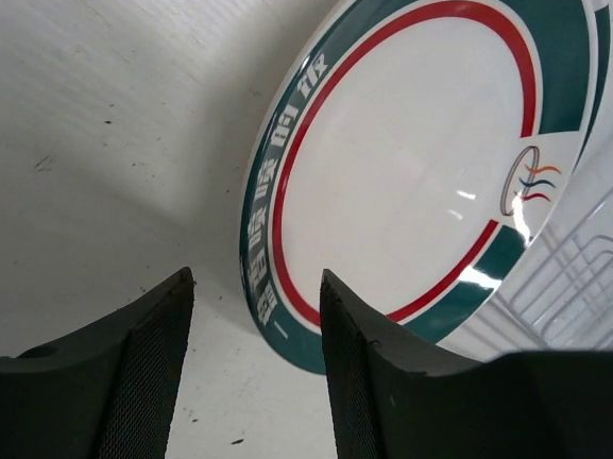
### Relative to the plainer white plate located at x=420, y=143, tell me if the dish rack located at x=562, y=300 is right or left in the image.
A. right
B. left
A

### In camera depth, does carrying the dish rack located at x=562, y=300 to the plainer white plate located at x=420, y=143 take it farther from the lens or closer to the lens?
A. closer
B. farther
A

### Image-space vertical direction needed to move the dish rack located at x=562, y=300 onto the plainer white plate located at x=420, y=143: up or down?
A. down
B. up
B

